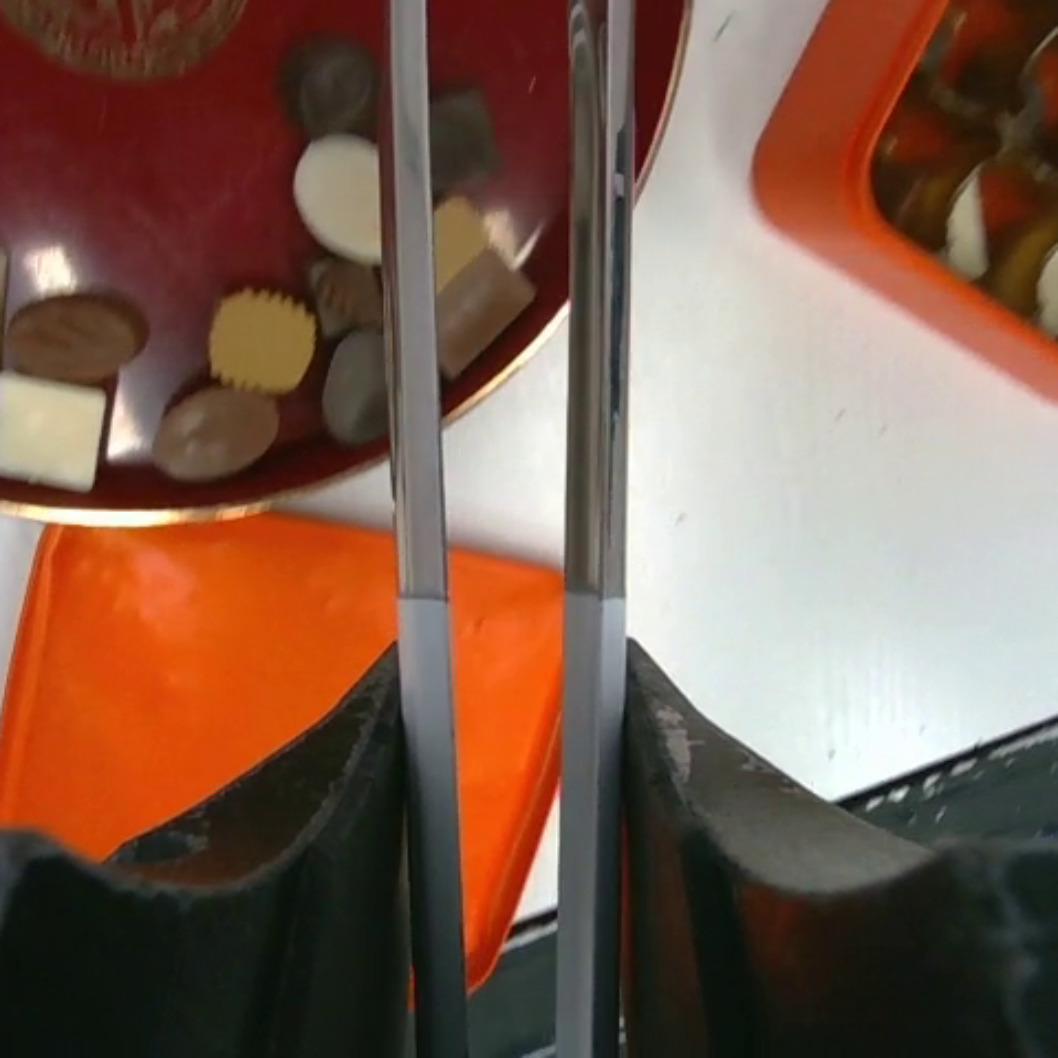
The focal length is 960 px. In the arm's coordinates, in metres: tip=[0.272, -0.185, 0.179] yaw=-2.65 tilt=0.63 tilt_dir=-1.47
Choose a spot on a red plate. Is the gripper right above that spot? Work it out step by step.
Red plate: pixel (36, 126)
Where the gripper would land: (388, 458)
Gap right in the image ≈ -0.086 m
Gap up in the image ≈ 0.091 m
Image right, in the arm's axes = (cos(yaw), sin(yaw)) = (cos(-2.65), sin(-2.65)) = (-0.882, -0.472)
Image up, in the arm's axes = (-sin(yaw), cos(yaw)) = (0.472, -0.882)
Move = gap right × image right + gap up × image up = -0.086 × (-0.882, -0.472) + 0.091 × (0.472, -0.882) = (0.119, -0.040) m
New position = tip + move = (0.272, -0.185) + (0.119, -0.040) = (0.391, -0.225) m
Length of the move = √(0.119² + (-0.040)²) = 0.126 m
Lined up (within 0.02 m)? 0.126 ≥ 0.02, so no
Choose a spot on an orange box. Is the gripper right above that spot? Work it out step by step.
Orange box: pixel (880, 49)
Where the gripper would land: (388, 458)
Gap right in the image ≈ 0.138 m
Gap up in the image ≈ 0.111 m
Image right, in the arm's axes = (cos(yaw), sin(yaw)) = (cos(-2.65), sin(-2.65)) = (-0.882, -0.472)
Image up, in the arm's axes = (-sin(yaw), cos(yaw)) = (0.472, -0.882)
Move = gap right × image right + gap up × image up = 0.138 × (-0.882, -0.472) + 0.111 × (0.472, -0.882) = (-0.069, -0.163) m
New position = tip + move = (0.272, -0.185) + (-0.069, -0.163) = (0.203, -0.348) m
Length of the move = √((-0.069)² + (-0.163)²) = 0.177 m
Lined up (within 0.02 m)? 0.177 ≥ 0.02, so no
